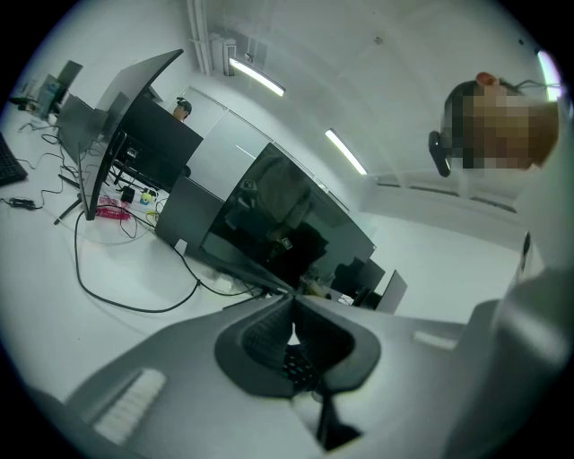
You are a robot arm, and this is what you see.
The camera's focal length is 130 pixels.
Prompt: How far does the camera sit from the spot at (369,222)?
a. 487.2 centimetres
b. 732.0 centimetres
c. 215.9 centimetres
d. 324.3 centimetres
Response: d. 324.3 centimetres

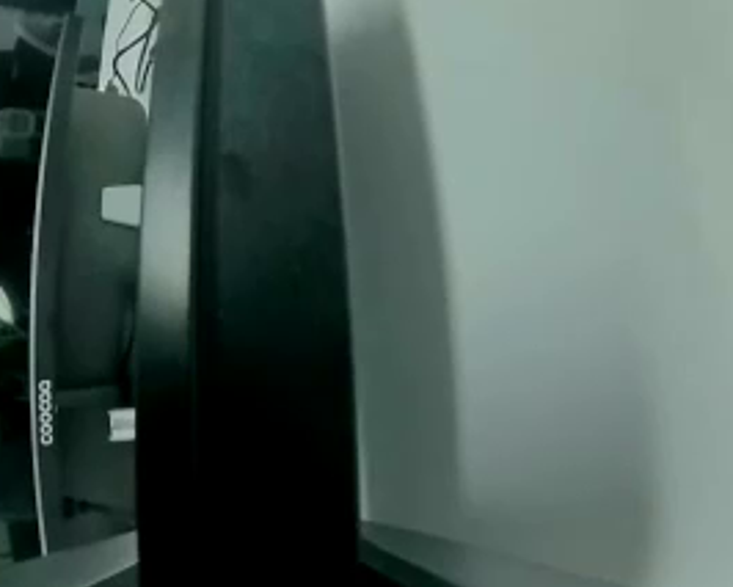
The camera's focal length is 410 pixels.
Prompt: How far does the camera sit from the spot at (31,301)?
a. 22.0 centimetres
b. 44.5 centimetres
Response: a. 22.0 centimetres

